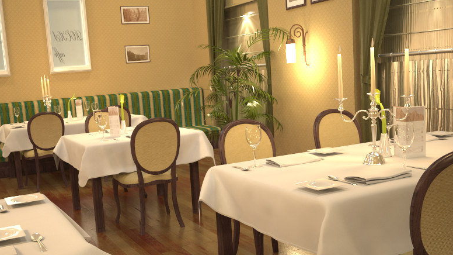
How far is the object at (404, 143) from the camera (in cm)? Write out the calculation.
Opposite edges: (404, 122), (404, 168)
Physical size ~ 21.7 cm
Size in the image = 168 - 122 = 46 px
Focal length ~ 520 px
Depth = focal length * physical size / size in the image = 520 * 21.7 / 46 = 245.3 cm
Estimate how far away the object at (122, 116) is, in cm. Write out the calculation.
Opposite edges: (121, 94), (123, 134)
Physical size ~ 38.5 cm
Size in the image = sqrt((123 - 121)**2 + (134 - 94)**2) = 40 px
Depth = focal length * physical size / size in the image = 520 * 38.5 / 40 = 500.5 cm
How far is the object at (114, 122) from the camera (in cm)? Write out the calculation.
Opposite edges: (113, 106), (115, 138)
Physical size ~ 29.6 cm
Size in the image = sqrt((115 - 113)**2 + (138 - 106)**2) = 32 px
Depth = focal length * physical size / size in the image = 520 * 29.6 / 32 = 481.0 cm
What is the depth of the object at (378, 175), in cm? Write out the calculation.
Opposite edges: (344, 177), (412, 174)
Physical size ~ 31.0 cm
Size in the image = sqrt((412 - 344)**2 + (177 - 174)**2) = 68 px
Depth = focal length * physical size / size in the image = 520 * 31.0 / 68 = 237.1 cm
